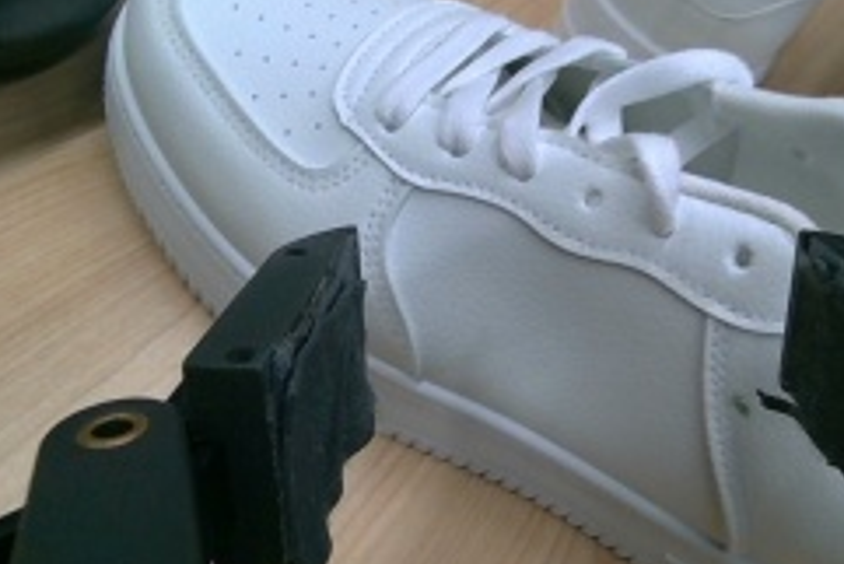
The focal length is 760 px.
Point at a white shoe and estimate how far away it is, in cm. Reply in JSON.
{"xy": [334, 103], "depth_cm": 17.4}
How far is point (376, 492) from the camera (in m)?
0.19
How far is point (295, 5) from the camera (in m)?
0.19
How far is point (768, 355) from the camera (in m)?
0.14
